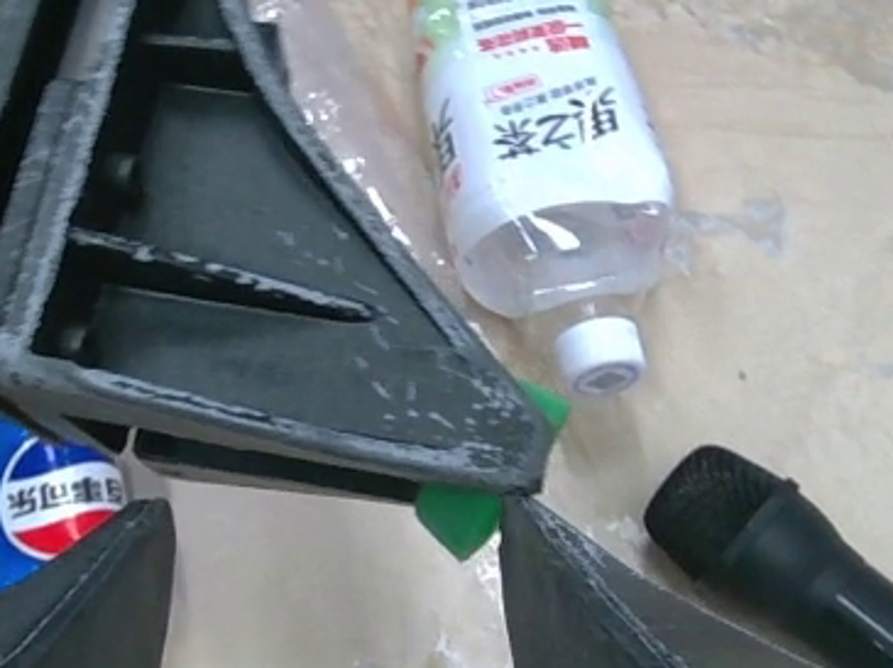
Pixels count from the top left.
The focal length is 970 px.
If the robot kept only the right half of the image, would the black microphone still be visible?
yes
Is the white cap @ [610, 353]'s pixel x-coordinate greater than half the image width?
yes
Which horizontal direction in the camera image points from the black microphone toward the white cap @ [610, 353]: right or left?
left
